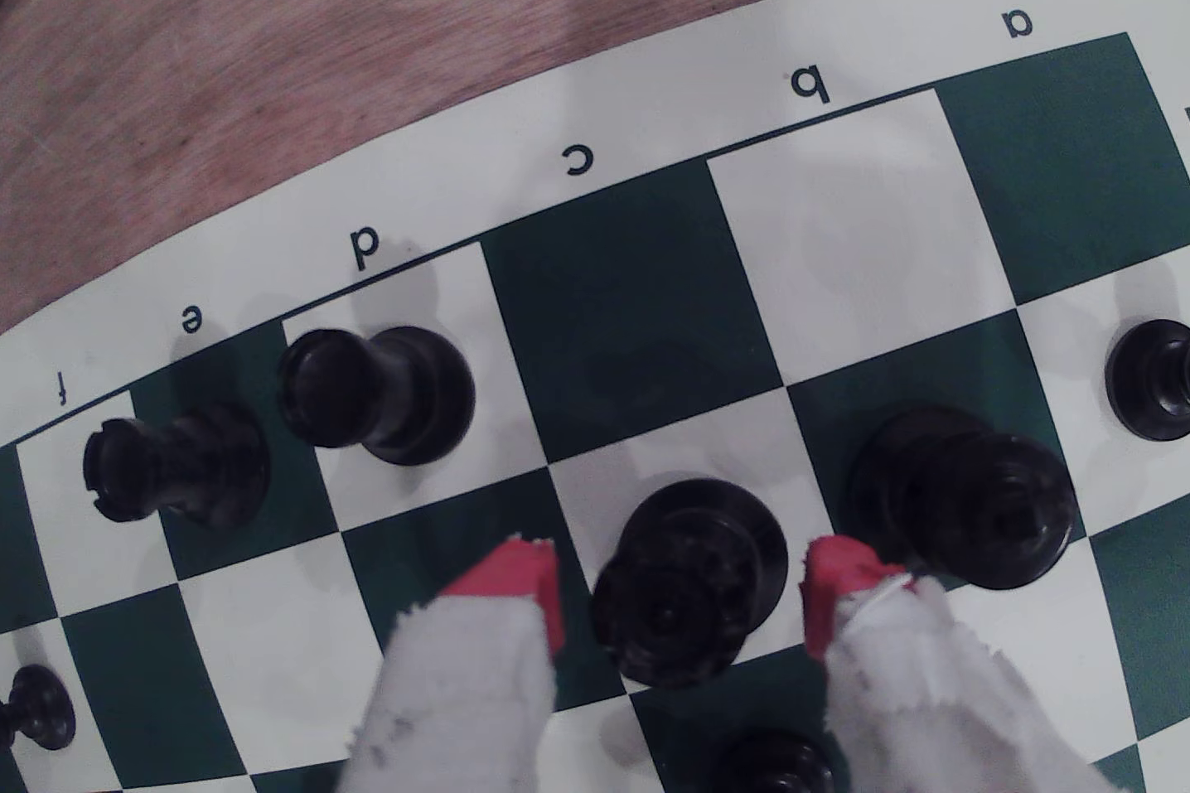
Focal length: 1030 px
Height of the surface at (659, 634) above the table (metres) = 0.051
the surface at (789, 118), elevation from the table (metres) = 0.000
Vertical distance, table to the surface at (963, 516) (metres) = 0.052
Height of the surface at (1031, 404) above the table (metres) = 0.000
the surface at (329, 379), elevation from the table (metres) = 0.035
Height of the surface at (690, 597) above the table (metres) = 0.051
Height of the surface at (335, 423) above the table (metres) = 0.034
